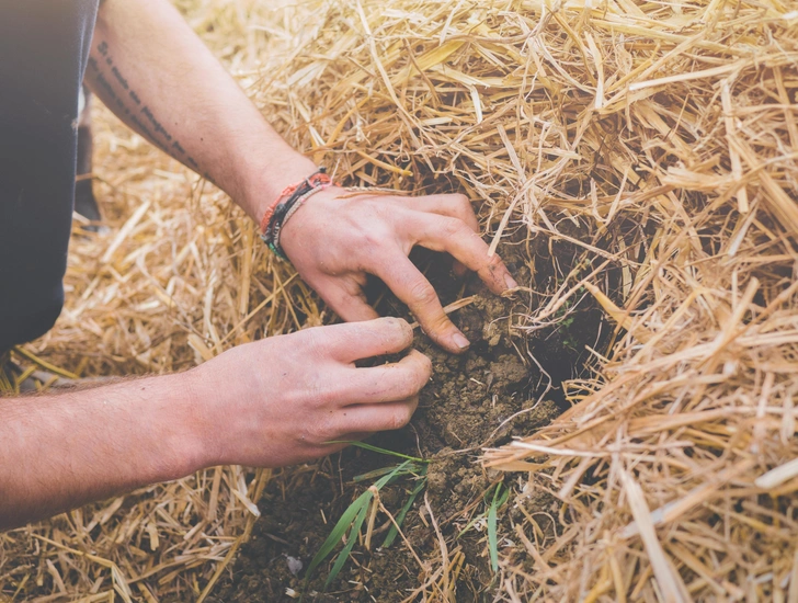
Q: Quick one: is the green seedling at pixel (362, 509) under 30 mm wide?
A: No
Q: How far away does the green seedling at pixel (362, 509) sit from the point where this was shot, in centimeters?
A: I'd estimate 47.8 cm.
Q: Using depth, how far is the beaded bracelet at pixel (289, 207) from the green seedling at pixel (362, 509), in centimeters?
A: It's about 20.7 cm.
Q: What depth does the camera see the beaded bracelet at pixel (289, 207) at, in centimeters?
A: That's 53.8 cm.
